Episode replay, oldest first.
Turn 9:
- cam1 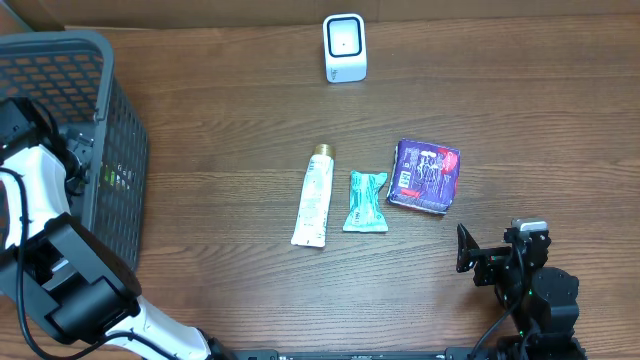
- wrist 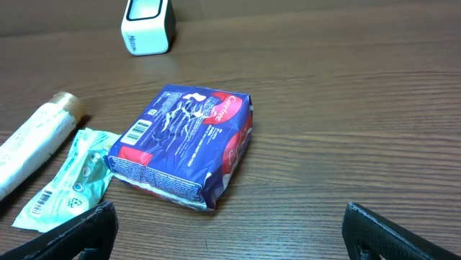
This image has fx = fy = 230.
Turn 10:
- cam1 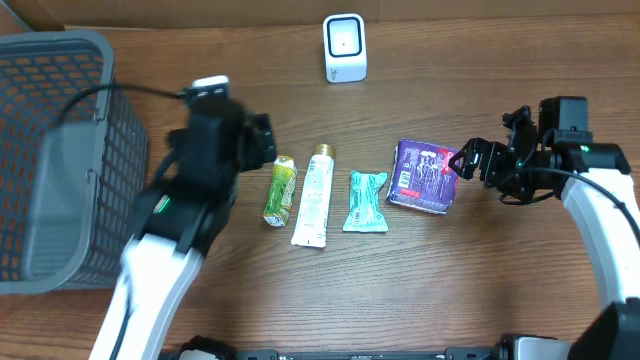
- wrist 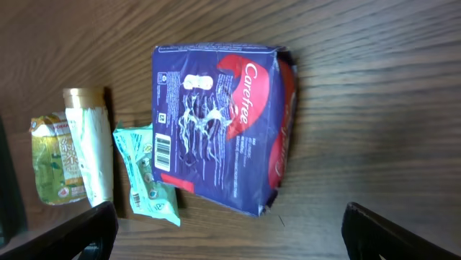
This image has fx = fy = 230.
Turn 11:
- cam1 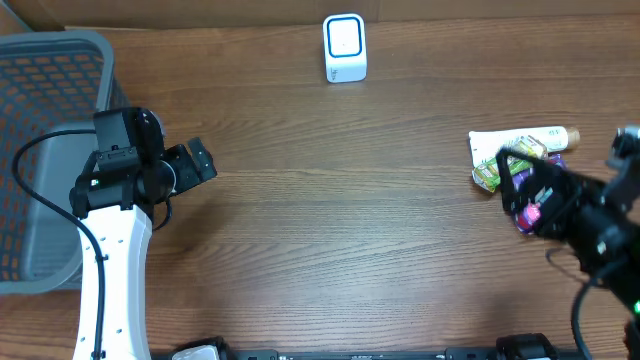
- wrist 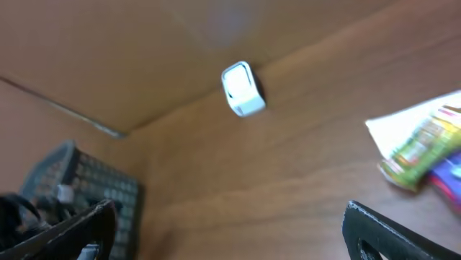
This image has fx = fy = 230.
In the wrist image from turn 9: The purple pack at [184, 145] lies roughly 13.5 cm from the fingertips.
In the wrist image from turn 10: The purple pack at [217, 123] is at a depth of 17.6 cm.
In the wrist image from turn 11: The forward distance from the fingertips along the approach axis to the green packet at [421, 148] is 23.2 cm.
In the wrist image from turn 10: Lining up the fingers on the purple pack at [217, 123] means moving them 0.9 cm to the left and 0.2 cm up.
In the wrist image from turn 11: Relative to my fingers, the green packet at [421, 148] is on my right.
